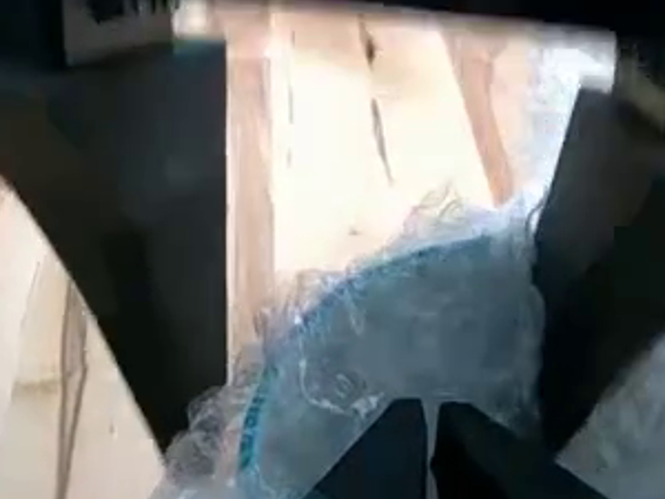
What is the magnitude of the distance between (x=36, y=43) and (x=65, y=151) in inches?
0.47

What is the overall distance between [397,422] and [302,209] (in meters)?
0.134

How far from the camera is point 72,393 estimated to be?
18.4cm

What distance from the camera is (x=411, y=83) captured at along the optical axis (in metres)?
0.259

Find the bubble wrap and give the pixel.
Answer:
[389,360]

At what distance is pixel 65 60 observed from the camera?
0.084 meters

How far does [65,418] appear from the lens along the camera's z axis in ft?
0.588

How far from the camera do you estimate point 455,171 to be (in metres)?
0.230

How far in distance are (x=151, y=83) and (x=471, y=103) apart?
17.1 cm

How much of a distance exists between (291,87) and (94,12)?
0.176 meters

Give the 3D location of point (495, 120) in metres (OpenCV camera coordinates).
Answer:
(0.055, -0.043, 0.245)

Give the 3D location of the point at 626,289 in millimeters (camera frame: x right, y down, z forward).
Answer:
(39, 5, 93)

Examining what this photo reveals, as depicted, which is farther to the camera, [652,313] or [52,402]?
[52,402]

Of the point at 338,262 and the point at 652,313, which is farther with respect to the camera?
the point at 338,262

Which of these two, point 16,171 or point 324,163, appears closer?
point 16,171

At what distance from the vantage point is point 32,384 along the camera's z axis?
0.612 ft

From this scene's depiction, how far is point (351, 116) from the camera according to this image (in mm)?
249

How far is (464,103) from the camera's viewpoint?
25.1cm
